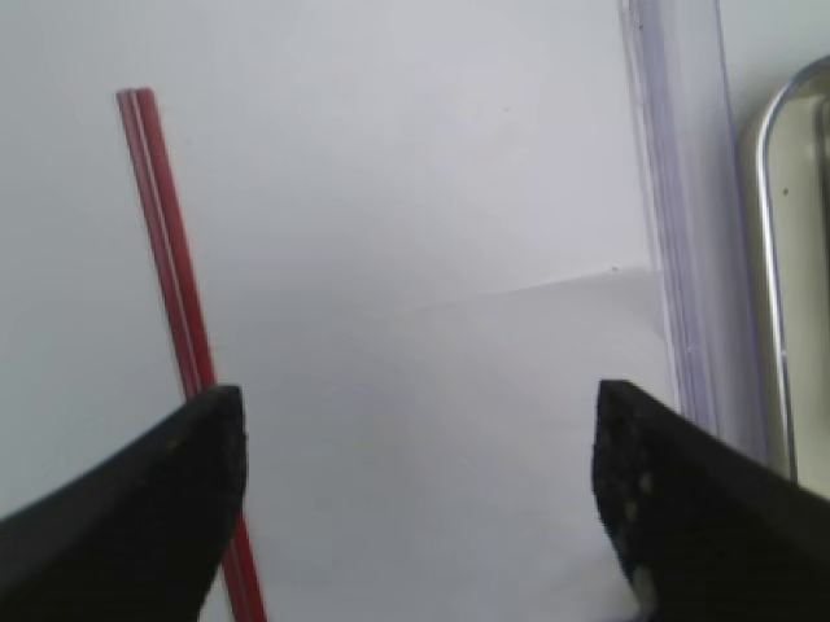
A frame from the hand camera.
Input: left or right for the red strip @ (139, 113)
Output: left
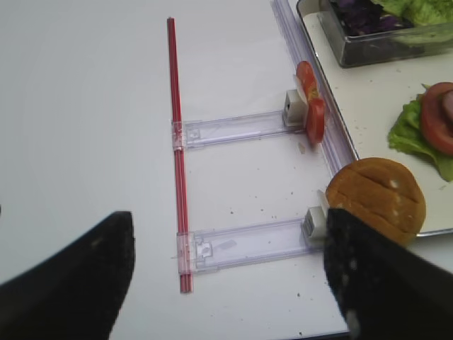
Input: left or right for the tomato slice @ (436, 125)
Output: right
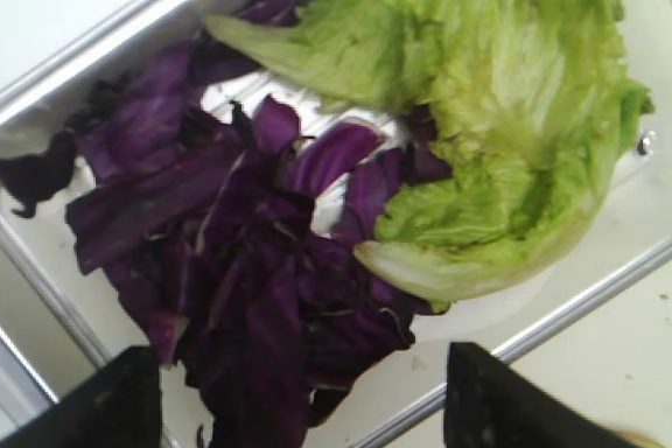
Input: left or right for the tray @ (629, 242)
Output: right
